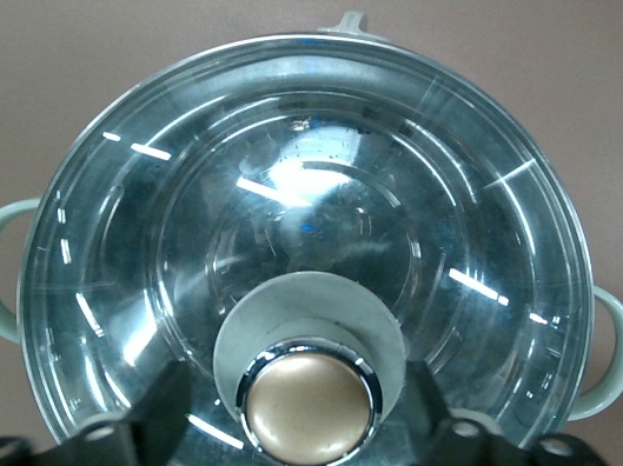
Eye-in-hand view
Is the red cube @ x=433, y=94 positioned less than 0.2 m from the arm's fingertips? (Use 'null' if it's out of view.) null
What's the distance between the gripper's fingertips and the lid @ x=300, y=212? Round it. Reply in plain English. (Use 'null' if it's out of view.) The Euclidean distance from the gripper fingertips to the lid @ x=300, y=212 is 0.09 m.
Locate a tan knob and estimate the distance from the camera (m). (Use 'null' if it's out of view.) x=305, y=418, 0.14 m
